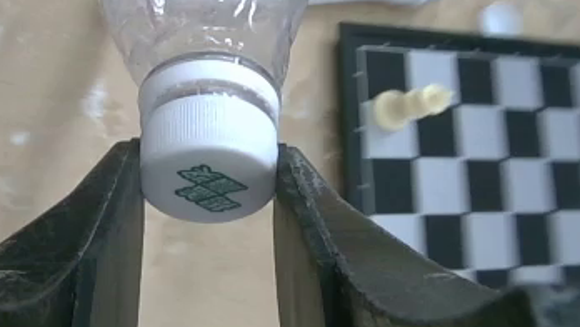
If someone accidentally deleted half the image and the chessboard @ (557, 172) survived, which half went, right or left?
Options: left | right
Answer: left
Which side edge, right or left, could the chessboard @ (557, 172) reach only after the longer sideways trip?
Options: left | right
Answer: left
